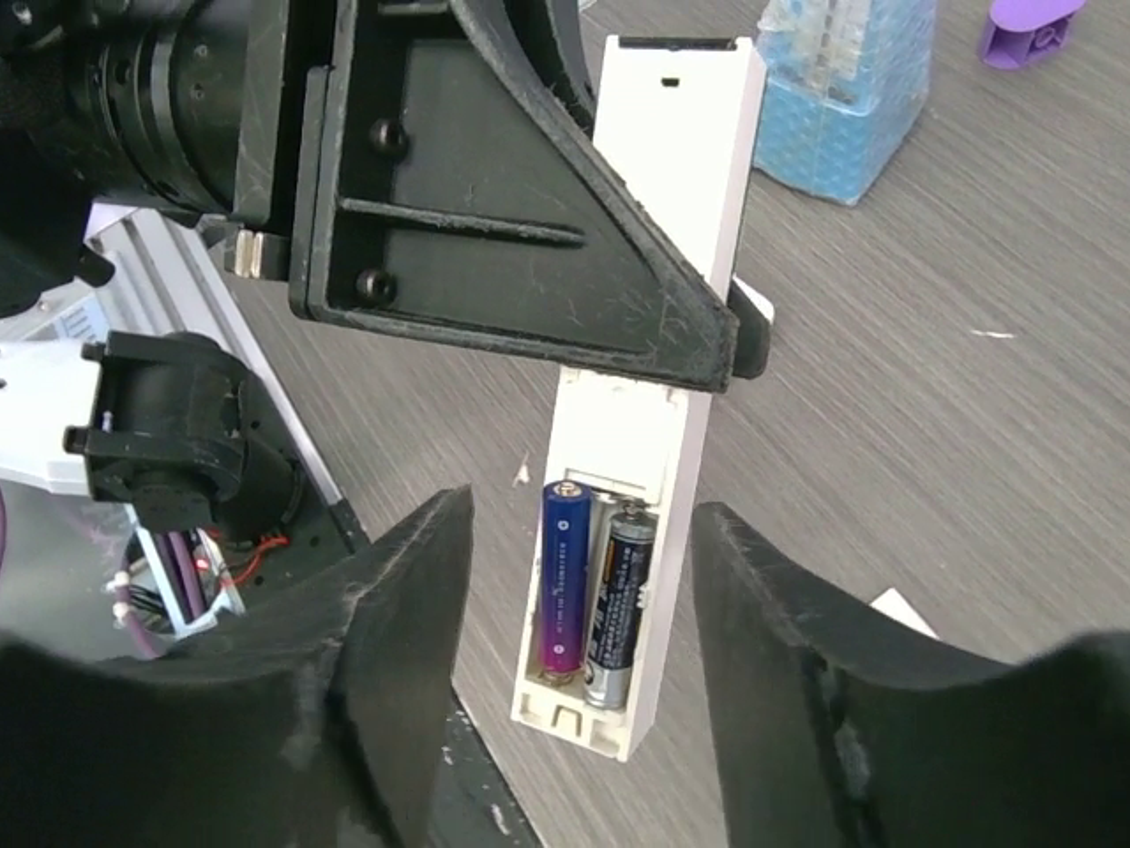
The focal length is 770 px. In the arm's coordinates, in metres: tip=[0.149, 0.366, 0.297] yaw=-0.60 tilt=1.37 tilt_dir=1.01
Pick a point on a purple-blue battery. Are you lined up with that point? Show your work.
Purple-blue battery: pixel (565, 573)
Going straight down, the gripper lands at: (587, 527)
Error right in the image ≈ -0.006 m
Error up in the image ≈ -0.007 m
Image right, in the arm's axes = (cos(yaw), sin(yaw)) = (cos(-0.60), sin(-0.60)) = (0.825, -0.565)
Image up, in the arm's axes = (-sin(yaw), cos(yaw)) = (0.565, 0.825)
Move = error right × image right + error up × image up = -0.006 × (0.825, -0.565) + (-0.007) × (0.565, 0.825) = (-0.009, -0.002) m
New position = tip + move = (0.149, 0.366) + (-0.009, -0.002) = (0.140, 0.364) m
Distance to move = √((-0.009)² + (-0.002)²) = 0.009 m
Lined up (within 0.02 m)? 0.009 < 0.02, so yes
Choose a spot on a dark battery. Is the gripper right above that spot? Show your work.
Dark battery: pixel (617, 610)
Going straight down, the gripper lands at: (587, 527)
Error right in the image ≈ 0.003 m
Error up in the image ≈ -0.014 m
Image right, in the arm's axes = (cos(yaw), sin(yaw)) = (cos(-0.60), sin(-0.60)) = (0.825, -0.565)
Image up, in the arm's axes = (-sin(yaw), cos(yaw)) = (0.565, 0.825)
Move = error right × image right + error up × image up = 0.003 × (0.825, -0.565) + (-0.014) × (0.565, 0.825) = (-0.005, -0.013) m
New position = tip + move = (0.149, 0.366) + (-0.005, -0.013) = (0.144, 0.353) m
Distance to move = √((-0.005)² + (-0.013)²) = 0.014 m
Lined up (within 0.02 m)? 0.014 < 0.02, so yes
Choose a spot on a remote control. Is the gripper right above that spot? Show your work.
Remote control: pixel (640, 444)
Going straight down, the gripper lands at: (587, 527)
Error right in the image ≈ 0.011 m
Error up in the image ≈ 0.015 m
Image right, in the arm's axes = (cos(yaw), sin(yaw)) = (cos(-0.60), sin(-0.60)) = (0.825, -0.565)
Image up, in the arm's axes = (-sin(yaw), cos(yaw)) = (0.565, 0.825)
Move = error right × image right + error up × image up = 0.011 × (0.825, -0.565) + 0.015 × (0.565, 0.825) = (0.018, 0.006) m
New position = tip + move = (0.149, 0.366) + (0.018, 0.006) = (0.167, 0.372) m
Distance to move = √(0.018² + 0.006²) = 0.019 m
Lined up (within 0.02 m)? 0.019 < 0.02, so yes
